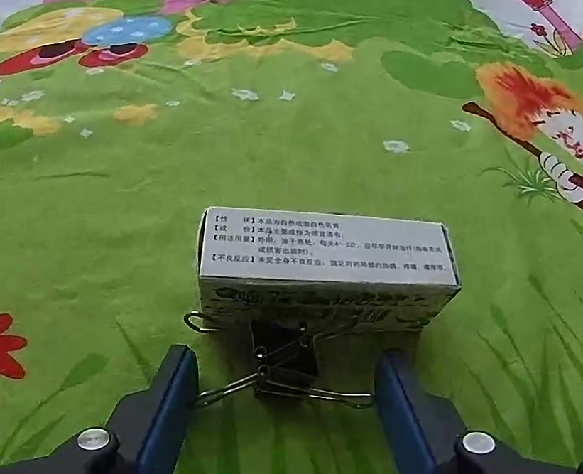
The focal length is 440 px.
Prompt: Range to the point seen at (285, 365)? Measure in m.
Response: Approximately 0.117 m

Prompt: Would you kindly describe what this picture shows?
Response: A white box printed with Chinese text rests on a green cloth with cartoon designs, with black clip hardware and metal wire handles in front of it and dark gripper fingers at the bottom edge.

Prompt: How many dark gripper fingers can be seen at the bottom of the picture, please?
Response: Two gripper fingers

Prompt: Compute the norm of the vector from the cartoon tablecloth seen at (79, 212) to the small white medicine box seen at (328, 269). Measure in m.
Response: Approximately 0.100 m

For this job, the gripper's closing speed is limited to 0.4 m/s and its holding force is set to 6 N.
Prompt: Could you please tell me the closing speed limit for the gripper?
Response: The gripper's closing speed is limited to 0.4 m/s.

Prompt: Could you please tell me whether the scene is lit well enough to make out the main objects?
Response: Yes, the lighting is adequate and the main objects are easy to make out.

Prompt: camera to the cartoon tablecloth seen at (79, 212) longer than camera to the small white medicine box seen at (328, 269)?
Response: Yes

